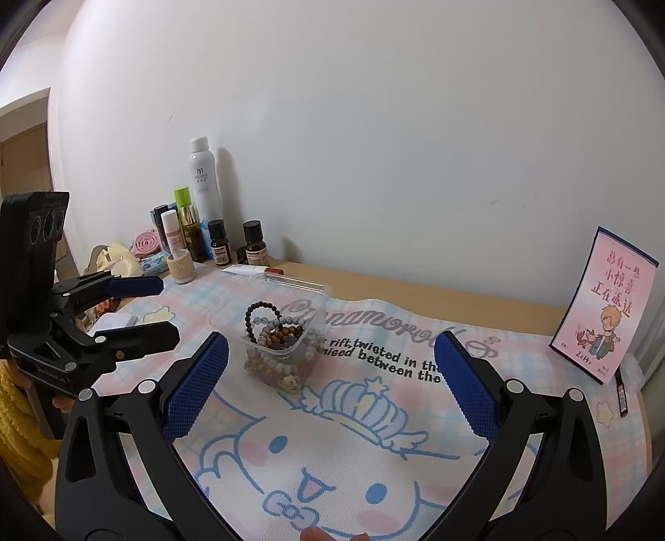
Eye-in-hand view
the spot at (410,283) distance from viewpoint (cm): 37.8
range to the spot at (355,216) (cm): 38.8
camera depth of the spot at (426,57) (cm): 23.9
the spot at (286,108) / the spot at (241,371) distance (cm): 37.4
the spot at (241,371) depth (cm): 24.1
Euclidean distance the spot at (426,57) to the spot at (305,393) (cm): 42.4
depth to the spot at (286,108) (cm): 34.6
